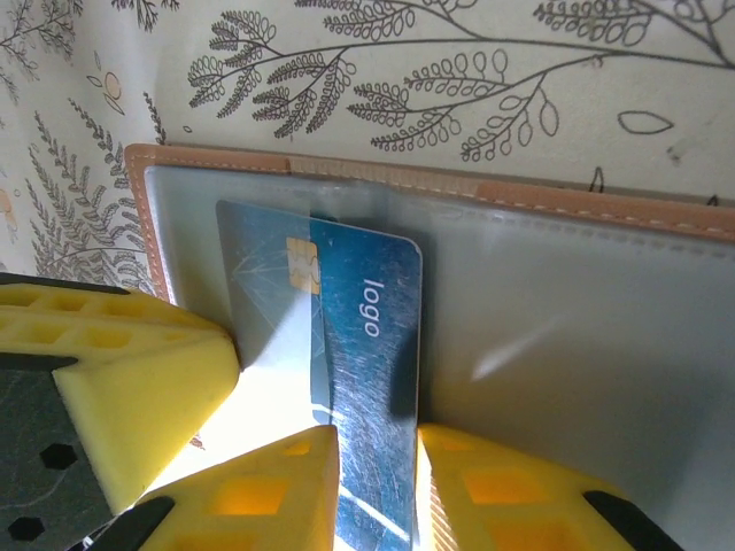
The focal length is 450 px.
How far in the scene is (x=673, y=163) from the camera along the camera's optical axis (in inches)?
2.37

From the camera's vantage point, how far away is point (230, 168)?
0.108 meters

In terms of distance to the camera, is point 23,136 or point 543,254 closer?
point 543,254

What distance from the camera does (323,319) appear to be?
10.3 centimetres

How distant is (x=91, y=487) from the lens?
0.298 ft

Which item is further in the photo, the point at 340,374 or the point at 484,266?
the point at 340,374

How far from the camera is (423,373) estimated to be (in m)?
0.096

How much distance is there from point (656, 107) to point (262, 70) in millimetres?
74

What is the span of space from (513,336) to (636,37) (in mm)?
49

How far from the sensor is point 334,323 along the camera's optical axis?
0.101 m

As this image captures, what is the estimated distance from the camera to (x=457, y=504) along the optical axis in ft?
0.199

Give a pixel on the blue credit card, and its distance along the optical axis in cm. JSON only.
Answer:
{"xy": [345, 310], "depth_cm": 9.8}

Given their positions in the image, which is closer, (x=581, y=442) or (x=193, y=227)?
(x=581, y=442)

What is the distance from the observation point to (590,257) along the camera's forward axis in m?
0.070

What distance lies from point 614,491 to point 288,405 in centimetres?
8.2

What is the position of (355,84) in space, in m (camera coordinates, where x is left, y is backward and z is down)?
(0.003, -0.083, -0.036)

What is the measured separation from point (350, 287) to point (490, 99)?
4.5 centimetres

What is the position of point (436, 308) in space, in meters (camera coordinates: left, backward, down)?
(-0.013, -0.089, 0.007)

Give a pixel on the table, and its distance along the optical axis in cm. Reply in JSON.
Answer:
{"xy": [459, 46], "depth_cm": 7.1}
